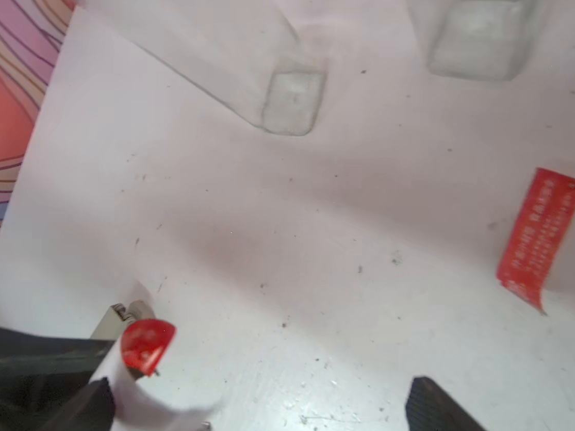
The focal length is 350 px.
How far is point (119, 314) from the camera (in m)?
0.30
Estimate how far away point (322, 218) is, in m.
0.25
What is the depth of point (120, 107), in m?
0.42
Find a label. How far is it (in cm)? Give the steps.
Location: (556, 192)
Endpoints: (518, 295), (560, 174)
Span in the image = √((560 - 518)² + (295 - 174)²) = 128 px
True span ≈ 6.1 cm
Depth = focal length · true span / span in the image = 350 · 6.1 / 128 = 16.7 cm
